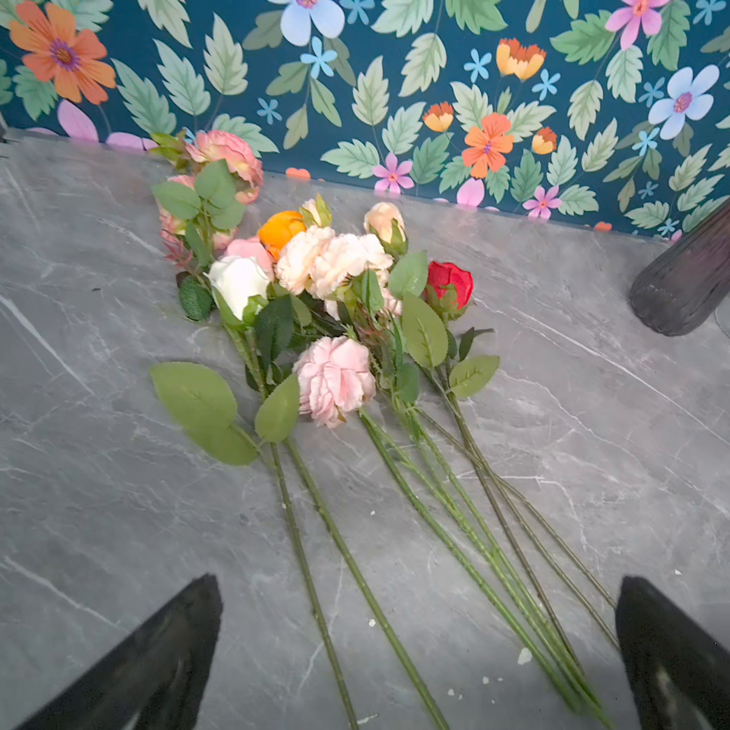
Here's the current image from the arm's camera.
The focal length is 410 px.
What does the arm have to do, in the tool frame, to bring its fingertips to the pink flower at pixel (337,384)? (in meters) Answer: Left 0.065 meters, down 0.071 meters, forward 0.232 meters.
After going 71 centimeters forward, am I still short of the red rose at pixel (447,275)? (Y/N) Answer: N.
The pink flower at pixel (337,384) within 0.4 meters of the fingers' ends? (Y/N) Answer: Y.
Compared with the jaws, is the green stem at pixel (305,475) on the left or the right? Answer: Left.
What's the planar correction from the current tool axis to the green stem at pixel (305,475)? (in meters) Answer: Left 0.091 meters, down 0.134 meters.
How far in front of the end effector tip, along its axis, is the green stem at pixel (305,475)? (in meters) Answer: 0.201 meters.
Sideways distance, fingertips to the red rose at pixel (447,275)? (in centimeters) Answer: Right 3.3 centimeters.
